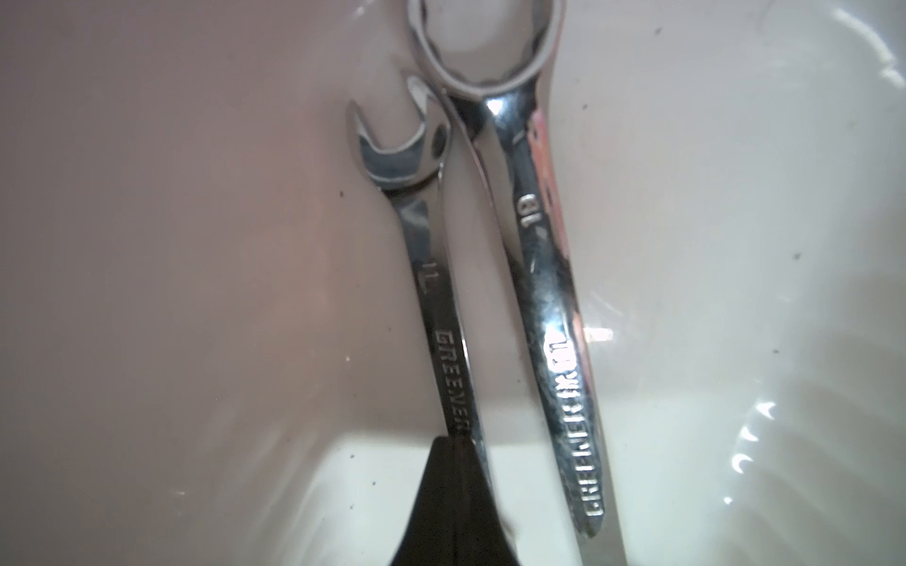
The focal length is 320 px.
> What's the approach distance from the fingertips to the wrench at x=498, y=109 in cm? Just the number.
0.7
> how far left right up down to get on the wrench at x=498, y=109
Answer in cm. Just the number. Positive means right and up.
(0.9, 8.8)
